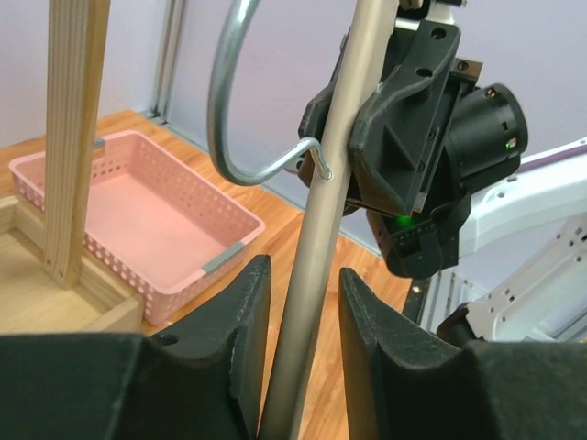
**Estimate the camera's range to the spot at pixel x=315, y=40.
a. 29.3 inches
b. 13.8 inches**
a. 29.3 inches

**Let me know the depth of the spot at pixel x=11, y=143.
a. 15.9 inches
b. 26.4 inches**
b. 26.4 inches

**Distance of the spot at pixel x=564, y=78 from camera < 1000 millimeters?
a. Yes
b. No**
a. Yes

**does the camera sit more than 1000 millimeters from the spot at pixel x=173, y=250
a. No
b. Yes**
a. No

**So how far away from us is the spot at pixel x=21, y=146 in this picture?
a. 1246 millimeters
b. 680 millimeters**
b. 680 millimeters

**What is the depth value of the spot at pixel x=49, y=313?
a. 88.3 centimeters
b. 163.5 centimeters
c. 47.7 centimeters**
c. 47.7 centimeters

